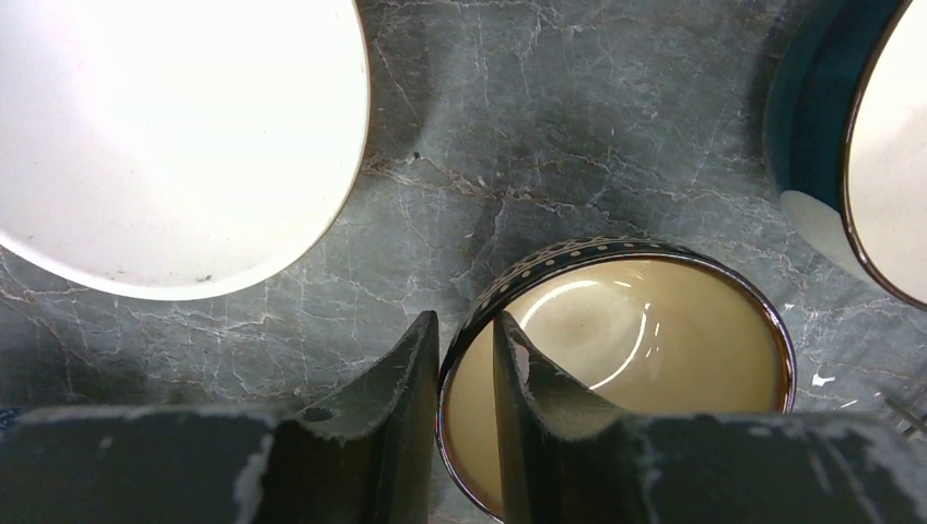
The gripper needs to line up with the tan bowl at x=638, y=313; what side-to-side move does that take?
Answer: right: 63 mm
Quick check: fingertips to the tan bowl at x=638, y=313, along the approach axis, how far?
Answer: about 14 mm
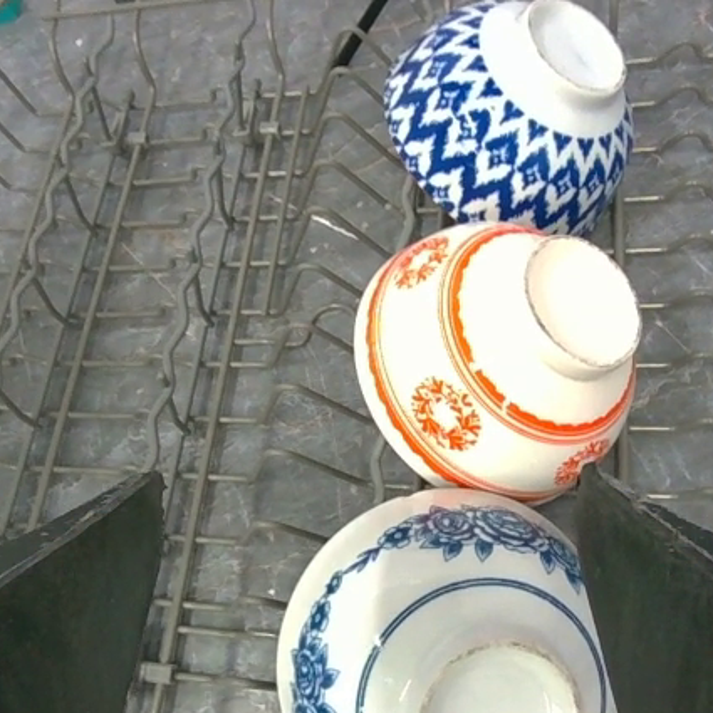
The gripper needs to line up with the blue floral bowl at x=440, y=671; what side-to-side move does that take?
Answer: right: 19 mm
